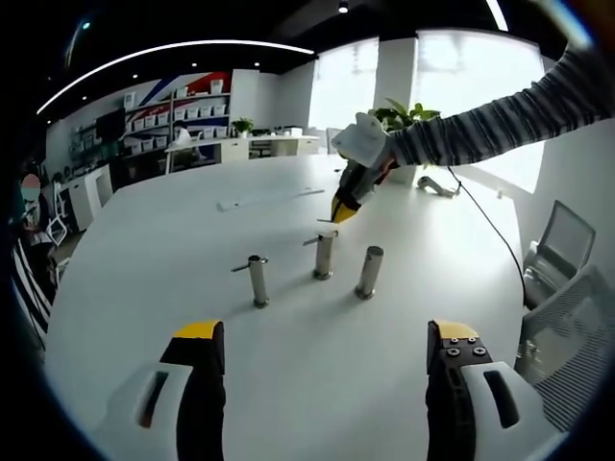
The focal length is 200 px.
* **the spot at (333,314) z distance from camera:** 214mm
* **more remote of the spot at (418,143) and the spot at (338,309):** the spot at (418,143)
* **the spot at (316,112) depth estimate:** 3716mm
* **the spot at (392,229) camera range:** 411mm
